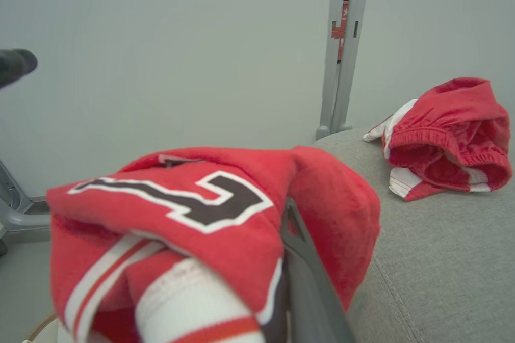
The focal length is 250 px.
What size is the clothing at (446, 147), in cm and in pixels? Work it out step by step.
Actual size ≈ 12.2 cm
Edges: (420, 97), (470, 191)
Size in the image = √((470 - 420)² + (191 - 97)²) = 106 px
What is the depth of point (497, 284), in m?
0.195
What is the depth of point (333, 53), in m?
0.612
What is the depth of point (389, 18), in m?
0.573
